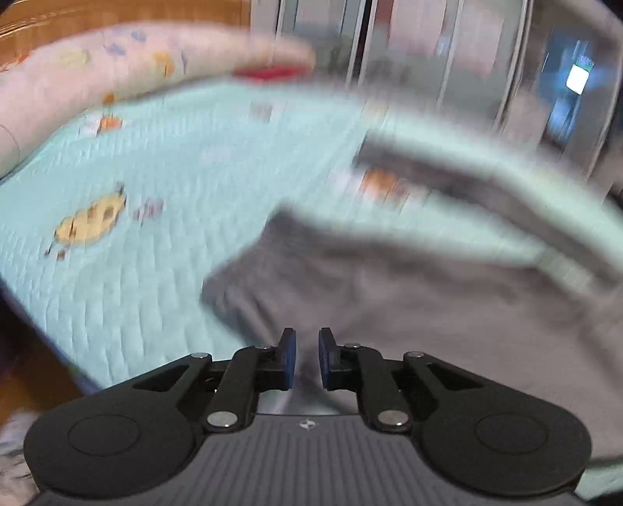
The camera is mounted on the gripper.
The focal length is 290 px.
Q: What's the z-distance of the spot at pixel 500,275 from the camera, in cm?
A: It's about 26 cm away.
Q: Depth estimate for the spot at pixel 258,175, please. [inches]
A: The depth is 14 in.
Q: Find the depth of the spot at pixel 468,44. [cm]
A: Looks like 156 cm.
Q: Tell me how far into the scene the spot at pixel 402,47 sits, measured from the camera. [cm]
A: About 179 cm from the camera.
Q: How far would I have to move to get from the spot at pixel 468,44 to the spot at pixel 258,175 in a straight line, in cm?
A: Best guess: 249 cm.
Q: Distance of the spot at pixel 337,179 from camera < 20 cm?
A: No.
